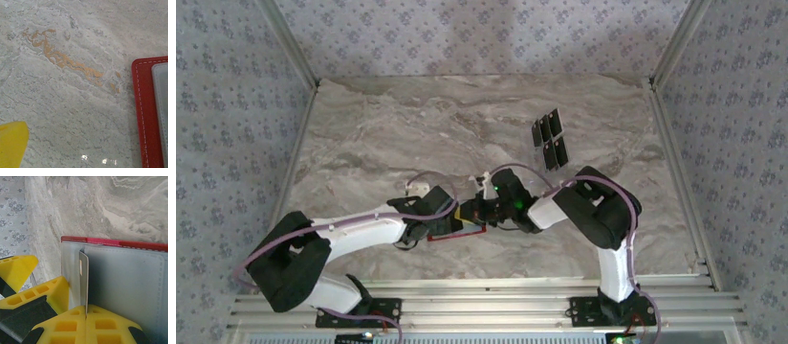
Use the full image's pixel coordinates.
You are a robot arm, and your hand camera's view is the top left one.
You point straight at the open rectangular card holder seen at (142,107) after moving 1 inch to the right and 0 inches up.
